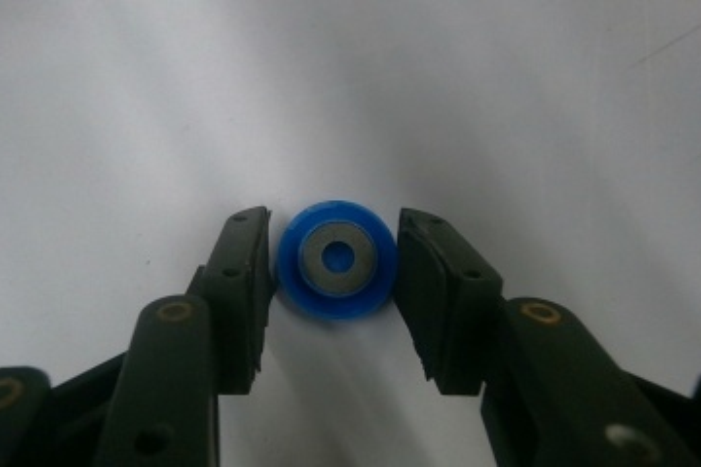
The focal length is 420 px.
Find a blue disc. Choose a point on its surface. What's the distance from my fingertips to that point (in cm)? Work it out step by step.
Where the fingertips would meet: pixel (332, 265), depth ≈ 11.2 cm
Blue disc: pixel (337, 250), depth ≈ 9.3 cm
Ahead = object depth - fingertip depth = 9.3 - 11.2 = -1.9 cm
Right of the fingertips ≈ 0.0 cm
Down from the fingertips ≈ -0.5 cm
Straight-line distance = √(ahead² + right² + down²) = √((-1.9)² + 0.0² + (-0.5)²) = 2.0 cm
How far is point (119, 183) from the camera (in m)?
0.113
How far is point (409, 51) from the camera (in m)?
0.120
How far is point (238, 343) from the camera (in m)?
0.072
